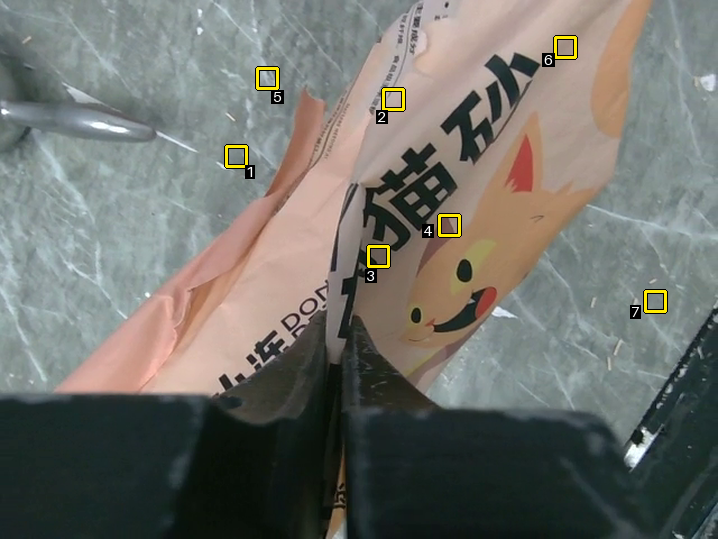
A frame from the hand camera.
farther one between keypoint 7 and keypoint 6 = keypoint 7
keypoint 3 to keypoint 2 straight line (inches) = 2
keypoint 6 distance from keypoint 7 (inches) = 8
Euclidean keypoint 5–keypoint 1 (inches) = 2
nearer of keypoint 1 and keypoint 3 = keypoint 3
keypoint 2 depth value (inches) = 5
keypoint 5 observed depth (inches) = 11
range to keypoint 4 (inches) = 6
